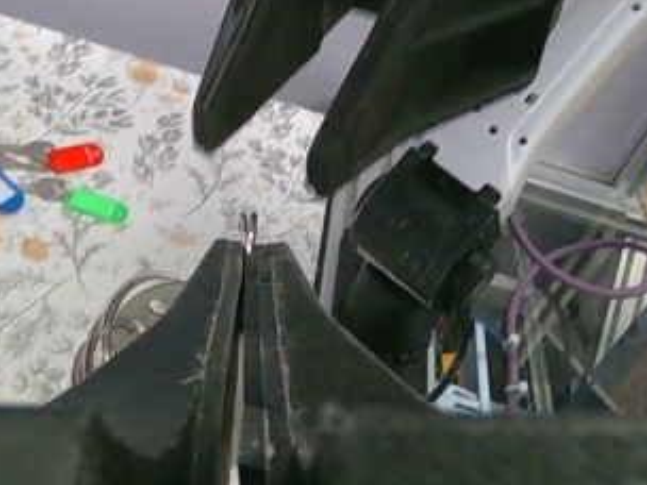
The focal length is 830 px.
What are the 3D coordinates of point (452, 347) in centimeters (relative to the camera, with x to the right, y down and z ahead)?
(9.3, 7.5, 62.3)

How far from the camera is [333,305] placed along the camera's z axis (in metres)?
0.603

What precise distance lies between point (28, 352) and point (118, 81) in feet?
1.033

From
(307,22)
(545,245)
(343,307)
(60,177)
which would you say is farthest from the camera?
(545,245)

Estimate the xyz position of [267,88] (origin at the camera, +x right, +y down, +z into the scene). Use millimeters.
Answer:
(-13, -37, 194)

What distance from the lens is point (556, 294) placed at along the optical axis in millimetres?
716

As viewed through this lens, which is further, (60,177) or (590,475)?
(60,177)

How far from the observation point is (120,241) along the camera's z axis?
596 mm

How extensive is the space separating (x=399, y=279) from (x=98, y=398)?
44.6 cm

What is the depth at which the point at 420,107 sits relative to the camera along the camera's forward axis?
7.64 inches

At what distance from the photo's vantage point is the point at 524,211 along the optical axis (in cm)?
81.9

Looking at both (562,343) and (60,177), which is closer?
(60,177)

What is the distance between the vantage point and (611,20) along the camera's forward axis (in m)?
0.501

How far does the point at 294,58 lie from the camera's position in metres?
0.201

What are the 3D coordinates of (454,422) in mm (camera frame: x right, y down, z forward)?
(5, 7, 35)

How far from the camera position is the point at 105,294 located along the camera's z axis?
0.559m

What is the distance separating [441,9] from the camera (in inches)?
6.92

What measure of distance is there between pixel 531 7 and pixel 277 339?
13.4 cm

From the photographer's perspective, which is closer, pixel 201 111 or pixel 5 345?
pixel 201 111

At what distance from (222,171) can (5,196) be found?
182 millimetres

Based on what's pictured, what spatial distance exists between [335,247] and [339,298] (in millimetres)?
58

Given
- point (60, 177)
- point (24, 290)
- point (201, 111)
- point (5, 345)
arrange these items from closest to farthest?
point (201, 111) < point (5, 345) < point (24, 290) < point (60, 177)

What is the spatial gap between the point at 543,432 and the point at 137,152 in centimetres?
66.5
